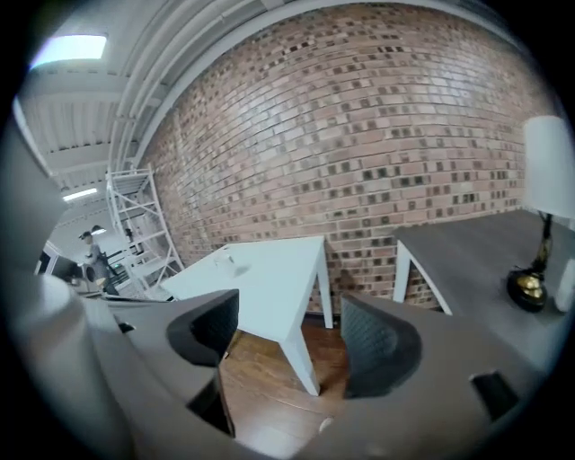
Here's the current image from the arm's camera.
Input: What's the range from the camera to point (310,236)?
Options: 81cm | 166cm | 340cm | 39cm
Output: 81cm
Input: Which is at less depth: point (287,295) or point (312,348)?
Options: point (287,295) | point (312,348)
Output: point (287,295)
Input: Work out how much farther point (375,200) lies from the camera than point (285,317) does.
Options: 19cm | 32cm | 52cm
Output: 32cm
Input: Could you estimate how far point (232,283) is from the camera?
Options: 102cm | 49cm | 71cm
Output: 49cm
